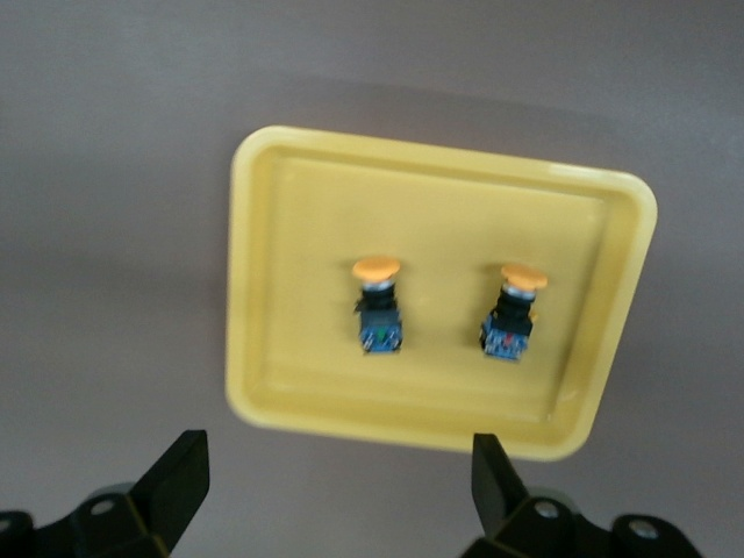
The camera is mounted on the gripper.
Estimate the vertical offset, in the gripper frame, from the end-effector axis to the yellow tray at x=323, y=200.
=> 0.102 meters up
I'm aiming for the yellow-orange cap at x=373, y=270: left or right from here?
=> right
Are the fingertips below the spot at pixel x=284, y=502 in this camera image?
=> no
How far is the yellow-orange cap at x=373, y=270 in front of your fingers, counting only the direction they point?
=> 0.208 meters
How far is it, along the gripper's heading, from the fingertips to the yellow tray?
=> 0.232 meters
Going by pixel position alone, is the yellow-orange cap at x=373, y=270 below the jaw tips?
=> no
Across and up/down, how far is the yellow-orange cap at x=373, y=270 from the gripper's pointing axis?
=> 0.012 meters right, 0.044 meters up
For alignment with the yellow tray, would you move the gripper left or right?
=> left
